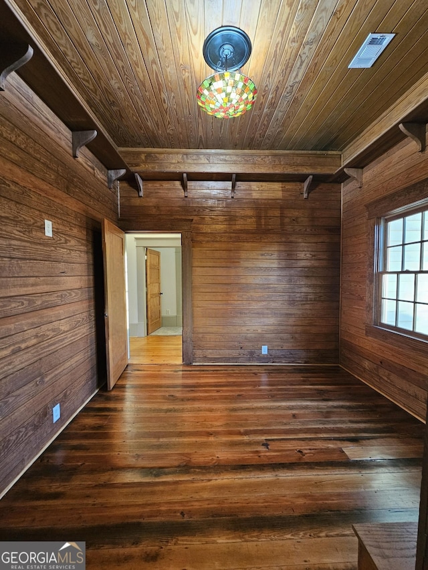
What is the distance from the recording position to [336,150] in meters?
3.05

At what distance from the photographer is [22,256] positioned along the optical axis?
1.56 metres

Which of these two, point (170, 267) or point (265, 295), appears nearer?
point (265, 295)

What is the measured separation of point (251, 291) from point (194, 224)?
1.23m

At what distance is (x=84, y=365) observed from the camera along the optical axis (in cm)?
239

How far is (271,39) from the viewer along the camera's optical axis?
5.14 feet

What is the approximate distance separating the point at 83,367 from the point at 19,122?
2061mm

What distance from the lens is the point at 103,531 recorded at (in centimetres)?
119

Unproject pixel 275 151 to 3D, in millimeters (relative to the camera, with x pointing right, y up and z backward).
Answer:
(784, 1714, -3021)

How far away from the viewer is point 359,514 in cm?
127

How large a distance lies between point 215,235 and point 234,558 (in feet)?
9.68

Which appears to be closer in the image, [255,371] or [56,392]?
[56,392]

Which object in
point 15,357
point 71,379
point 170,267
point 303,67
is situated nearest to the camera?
point 15,357

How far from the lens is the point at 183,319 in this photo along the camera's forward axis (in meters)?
3.33

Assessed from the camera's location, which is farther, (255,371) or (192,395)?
(255,371)

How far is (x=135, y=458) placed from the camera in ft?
5.46

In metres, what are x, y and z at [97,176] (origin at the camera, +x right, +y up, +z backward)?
(-1.31, 1.23, -2.65)

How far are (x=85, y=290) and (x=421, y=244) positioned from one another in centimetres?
329

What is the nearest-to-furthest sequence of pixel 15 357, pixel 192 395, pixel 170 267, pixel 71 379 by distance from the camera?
pixel 15 357 < pixel 71 379 < pixel 192 395 < pixel 170 267

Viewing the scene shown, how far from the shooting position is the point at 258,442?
181cm

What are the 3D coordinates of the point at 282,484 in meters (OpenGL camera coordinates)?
(0.42, -1.23, -1.46)

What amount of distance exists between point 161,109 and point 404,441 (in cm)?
350

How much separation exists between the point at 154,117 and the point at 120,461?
2982mm
